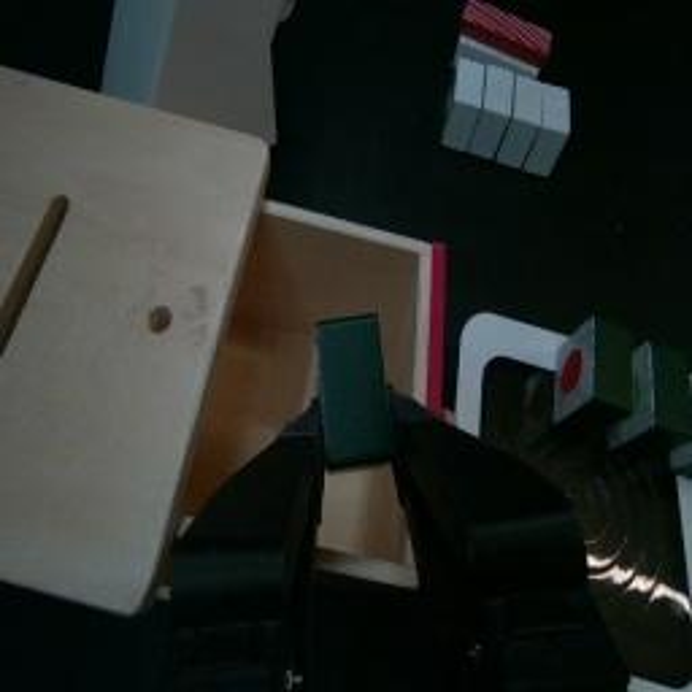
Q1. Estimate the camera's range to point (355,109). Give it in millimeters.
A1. From where the picture was taken, point (355,109) is about 341 millimeters away.

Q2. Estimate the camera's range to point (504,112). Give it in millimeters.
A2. From where the picture was taken, point (504,112) is about 311 millimeters away.

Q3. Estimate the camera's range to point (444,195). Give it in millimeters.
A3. From where the picture was taken, point (444,195) is about 322 millimeters away.

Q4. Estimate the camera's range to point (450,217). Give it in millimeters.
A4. From where the picture was taken, point (450,217) is about 317 millimeters away.

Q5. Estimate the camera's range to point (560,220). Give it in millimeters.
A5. From where the picture was taken, point (560,220) is about 326 millimeters away.

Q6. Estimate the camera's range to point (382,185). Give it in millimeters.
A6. From where the picture was taken, point (382,185) is about 320 millimeters away.

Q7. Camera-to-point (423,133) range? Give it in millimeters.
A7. From the lens, point (423,133) is about 339 millimeters away.

